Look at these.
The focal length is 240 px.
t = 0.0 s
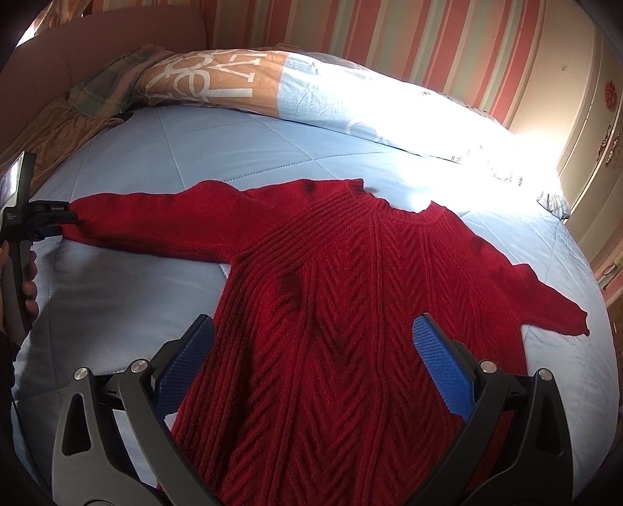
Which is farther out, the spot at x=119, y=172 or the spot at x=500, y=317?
the spot at x=119, y=172
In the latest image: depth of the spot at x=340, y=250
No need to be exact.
about 11 inches
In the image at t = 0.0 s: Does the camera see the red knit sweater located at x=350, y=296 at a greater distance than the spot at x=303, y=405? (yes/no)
yes
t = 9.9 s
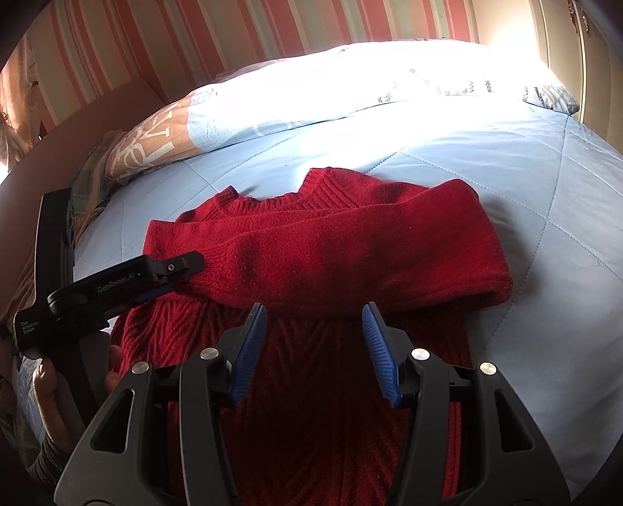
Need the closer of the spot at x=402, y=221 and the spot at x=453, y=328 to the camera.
the spot at x=453, y=328
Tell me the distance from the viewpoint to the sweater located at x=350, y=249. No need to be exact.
about 8 inches
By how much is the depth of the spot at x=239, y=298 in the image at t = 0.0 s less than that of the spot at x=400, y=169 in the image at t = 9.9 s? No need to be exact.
4 inches
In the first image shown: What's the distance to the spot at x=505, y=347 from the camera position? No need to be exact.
about 9 inches
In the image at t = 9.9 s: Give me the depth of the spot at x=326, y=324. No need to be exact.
about 7 inches
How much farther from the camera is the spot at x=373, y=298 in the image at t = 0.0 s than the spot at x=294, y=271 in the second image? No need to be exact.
2 inches
